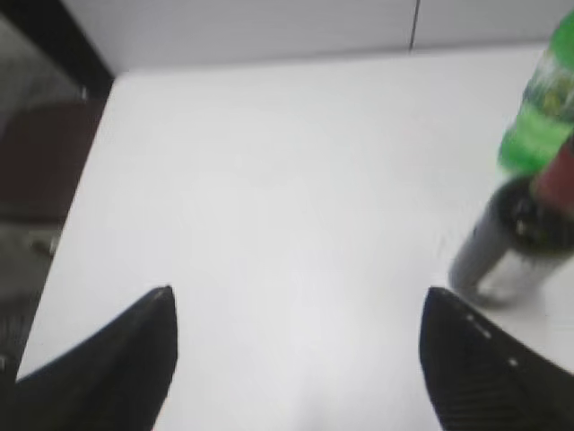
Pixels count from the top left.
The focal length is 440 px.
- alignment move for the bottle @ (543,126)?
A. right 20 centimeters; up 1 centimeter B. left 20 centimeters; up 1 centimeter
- A
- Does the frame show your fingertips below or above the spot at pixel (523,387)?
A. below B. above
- B
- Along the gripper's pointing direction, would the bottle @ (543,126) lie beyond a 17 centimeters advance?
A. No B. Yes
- B
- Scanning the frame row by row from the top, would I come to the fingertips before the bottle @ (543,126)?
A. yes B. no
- B
